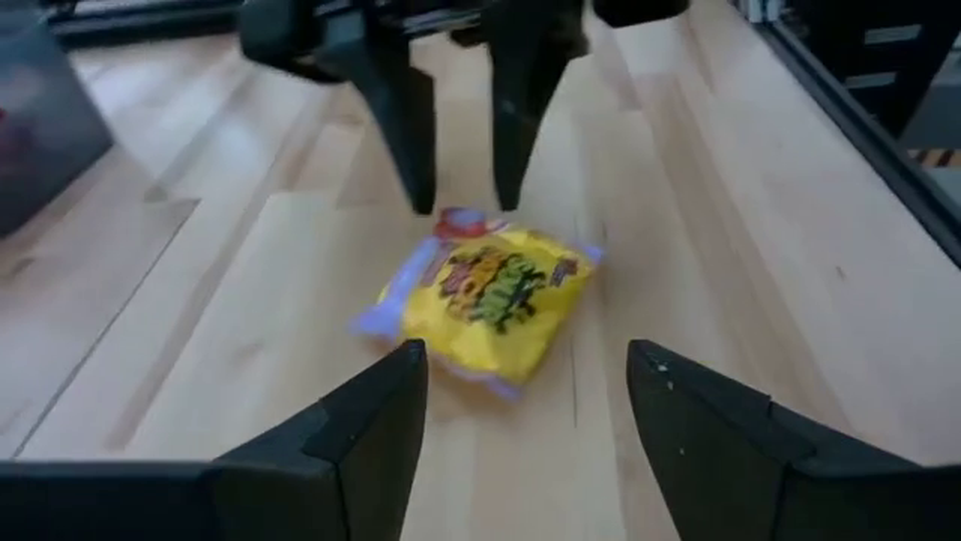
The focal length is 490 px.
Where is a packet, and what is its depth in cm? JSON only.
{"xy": [488, 293], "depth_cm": 18.1}
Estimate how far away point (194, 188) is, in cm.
29.5
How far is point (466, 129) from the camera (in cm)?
30.4
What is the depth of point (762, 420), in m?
0.068
